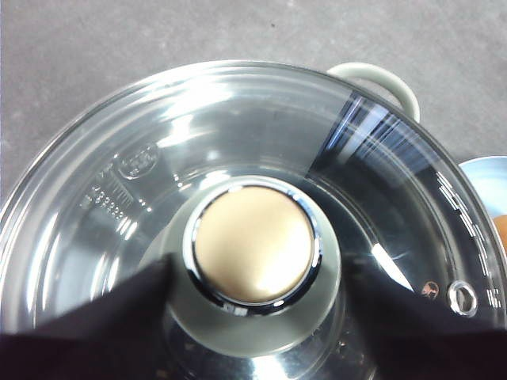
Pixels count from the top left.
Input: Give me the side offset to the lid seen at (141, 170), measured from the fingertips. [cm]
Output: left 7.1 cm
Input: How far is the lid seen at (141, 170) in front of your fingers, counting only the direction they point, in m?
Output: 0.092 m
